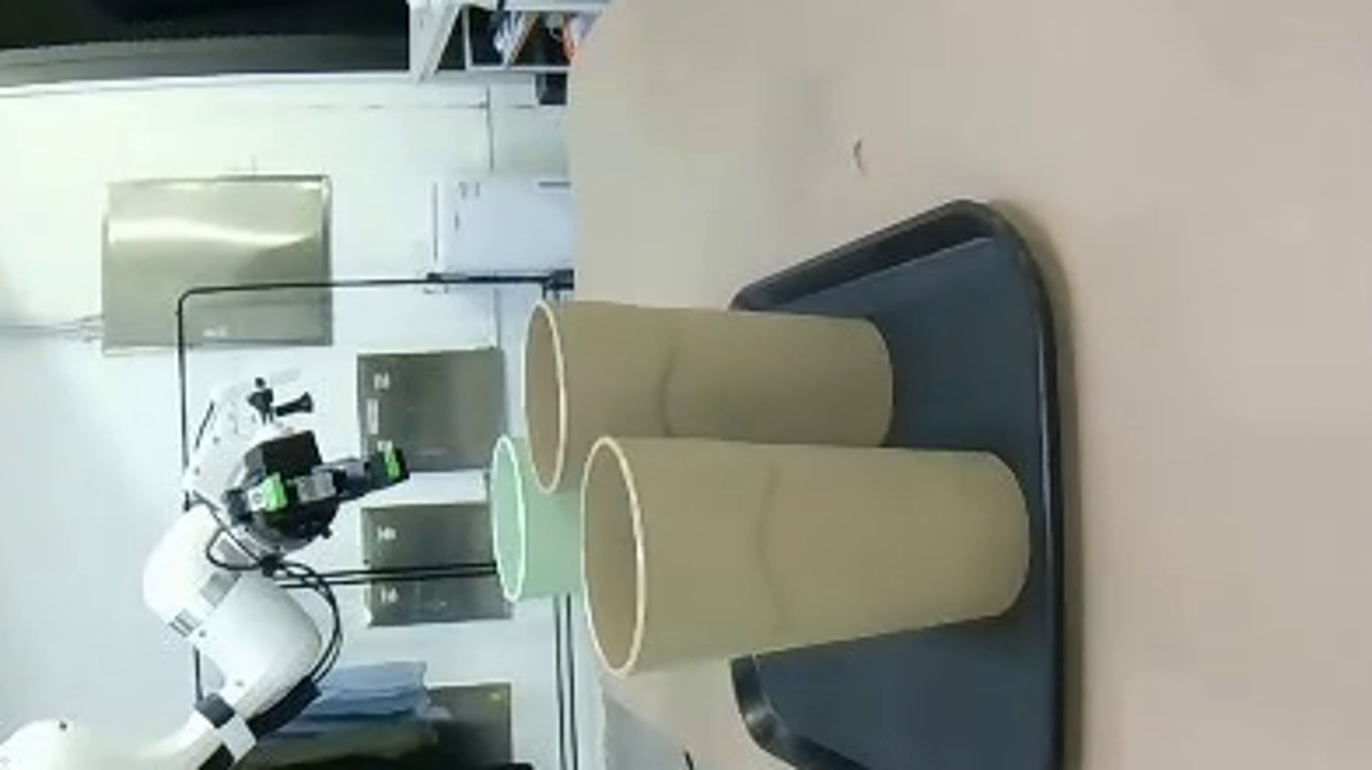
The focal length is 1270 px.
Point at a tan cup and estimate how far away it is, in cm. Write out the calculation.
Location: (729, 551)
Edge pixels: (796, 451), (816, 642)
Apparent span = sqrt((816 - 796)^2 + (642 - 451)^2) = 192 px
Physical span: about 6.8 cm
Distance = focal length * physical span / apparent span = 1270 * 6.8 / 192 = 45.0 cm
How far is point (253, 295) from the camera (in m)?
4.21
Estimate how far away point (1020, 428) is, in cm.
45.4
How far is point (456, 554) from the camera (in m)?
4.33
